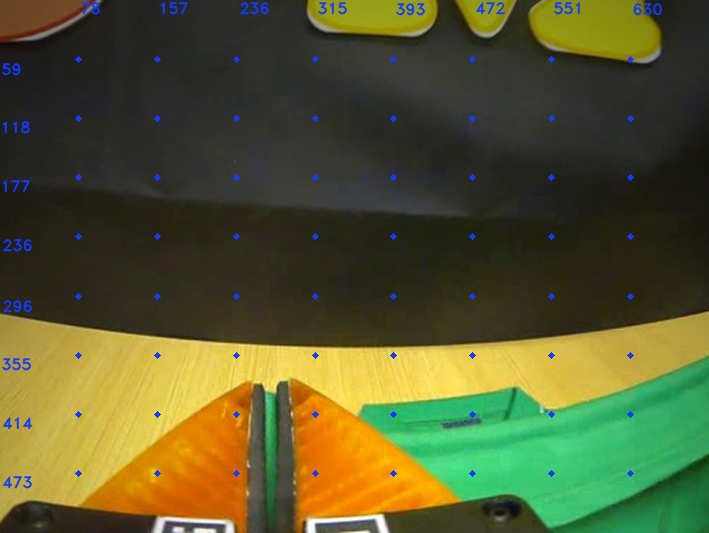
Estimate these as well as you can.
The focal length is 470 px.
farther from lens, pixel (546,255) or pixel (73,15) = pixel (546,255)
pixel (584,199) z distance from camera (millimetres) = 375
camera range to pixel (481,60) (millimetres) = 321
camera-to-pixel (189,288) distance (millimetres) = 382
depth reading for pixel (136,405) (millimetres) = 330
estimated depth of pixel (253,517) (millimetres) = 83
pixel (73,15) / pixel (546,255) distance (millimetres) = 485
